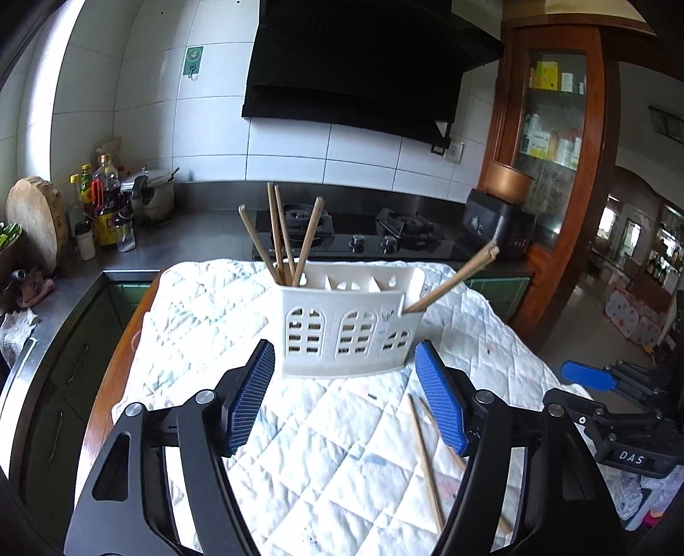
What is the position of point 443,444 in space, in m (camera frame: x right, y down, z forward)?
(0.121, 0.206, 0.261)

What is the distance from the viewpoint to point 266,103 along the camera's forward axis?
0.778 metres

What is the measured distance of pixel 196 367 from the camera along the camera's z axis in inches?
12.10

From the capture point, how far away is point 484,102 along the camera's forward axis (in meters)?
1.011

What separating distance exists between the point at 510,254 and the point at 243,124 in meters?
1.186

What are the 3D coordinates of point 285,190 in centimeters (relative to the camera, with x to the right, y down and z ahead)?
(-24.1, -34.9, 101.4)

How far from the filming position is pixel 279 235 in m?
0.295

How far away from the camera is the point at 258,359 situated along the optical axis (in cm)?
10.1

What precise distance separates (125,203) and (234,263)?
45.4cm

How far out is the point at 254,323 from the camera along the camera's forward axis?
0.411 meters

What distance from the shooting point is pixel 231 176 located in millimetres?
942

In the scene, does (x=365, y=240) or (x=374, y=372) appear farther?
(x=365, y=240)

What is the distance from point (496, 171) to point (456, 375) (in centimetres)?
107.0

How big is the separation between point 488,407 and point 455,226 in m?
1.297

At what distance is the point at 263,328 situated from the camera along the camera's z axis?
404 mm

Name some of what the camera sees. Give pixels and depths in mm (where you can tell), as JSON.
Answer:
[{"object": "round wooden board", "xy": [39, 217]}, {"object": "gas hob", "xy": [364, 230]}, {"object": "white plastic utensil holder", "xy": [346, 338], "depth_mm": 311}, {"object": "black cooker", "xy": [496, 226], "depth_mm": 892}, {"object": "quilted white cloth", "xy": [205, 307], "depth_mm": 421}]

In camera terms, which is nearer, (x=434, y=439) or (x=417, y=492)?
(x=417, y=492)

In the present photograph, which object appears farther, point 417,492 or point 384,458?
point 384,458
